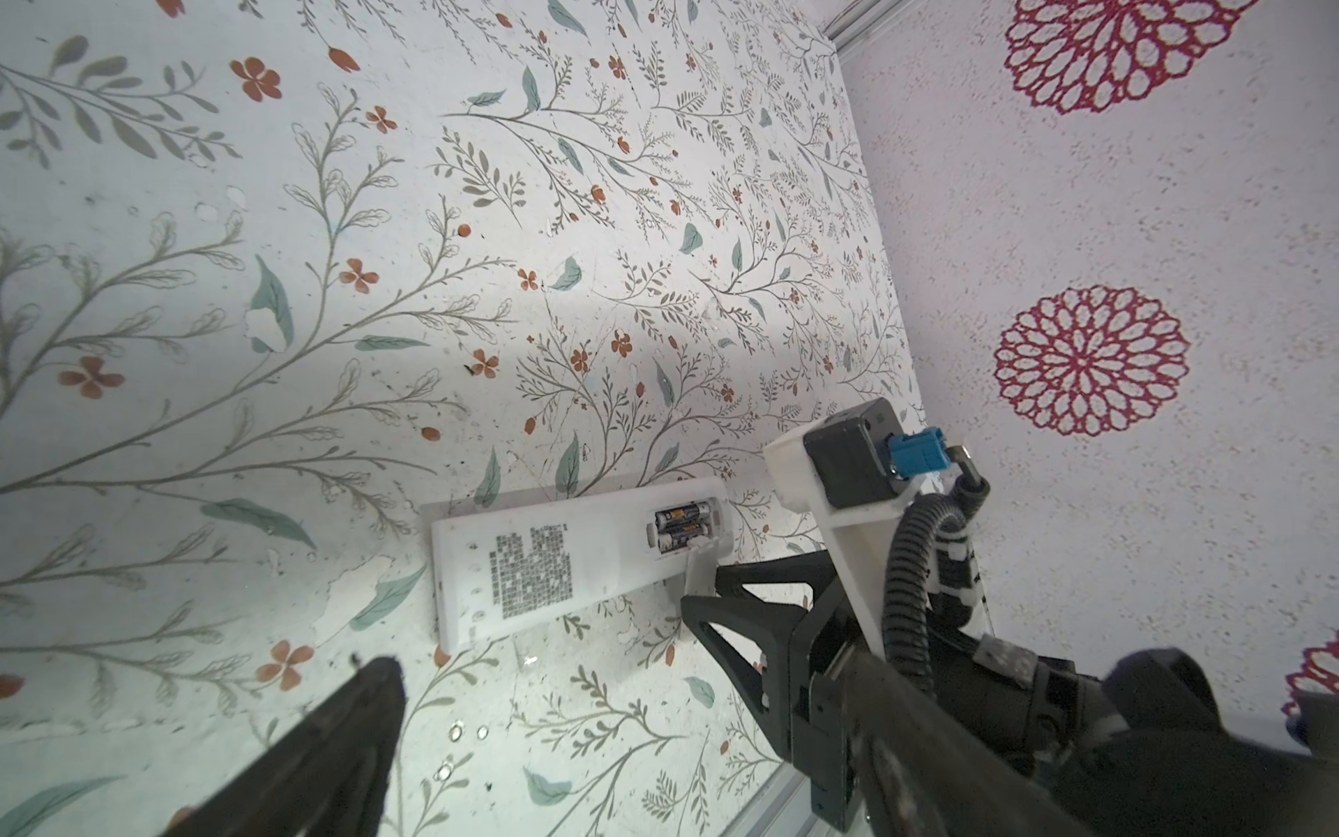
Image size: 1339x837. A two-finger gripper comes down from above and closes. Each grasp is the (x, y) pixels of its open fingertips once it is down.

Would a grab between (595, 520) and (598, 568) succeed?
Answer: No

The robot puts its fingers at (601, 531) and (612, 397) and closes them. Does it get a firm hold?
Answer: No

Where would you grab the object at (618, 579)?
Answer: [[593, 481], [599, 610]]

